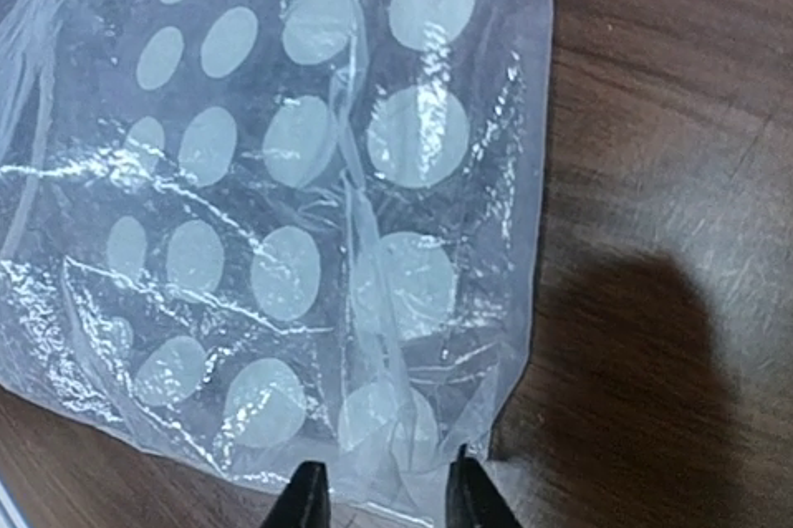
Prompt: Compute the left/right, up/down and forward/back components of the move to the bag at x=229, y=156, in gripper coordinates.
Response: 5.3 centimetres left, 2.1 centimetres up, 11.2 centimetres forward

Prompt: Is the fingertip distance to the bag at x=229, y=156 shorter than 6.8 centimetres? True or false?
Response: false

